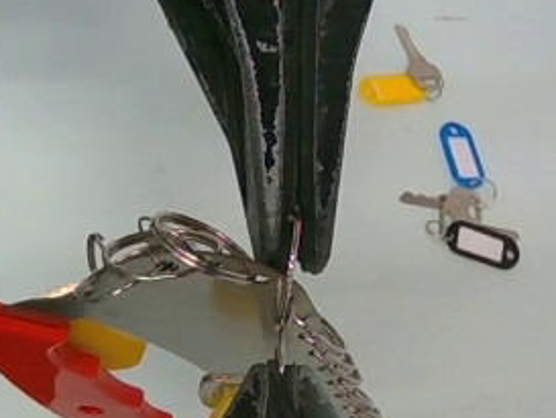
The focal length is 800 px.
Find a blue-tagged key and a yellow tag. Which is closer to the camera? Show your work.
Blue-tagged key: at (457, 141), depth ≈ 50.4 cm
Yellow tag: at (119, 349), depth ≈ 18.9 cm
Depths: 18.9 < 50.4
Closer: yellow tag
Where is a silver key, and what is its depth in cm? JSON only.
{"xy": [422, 70], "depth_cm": 52.0}
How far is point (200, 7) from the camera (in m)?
0.16
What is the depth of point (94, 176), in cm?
42.4
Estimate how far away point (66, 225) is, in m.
0.41
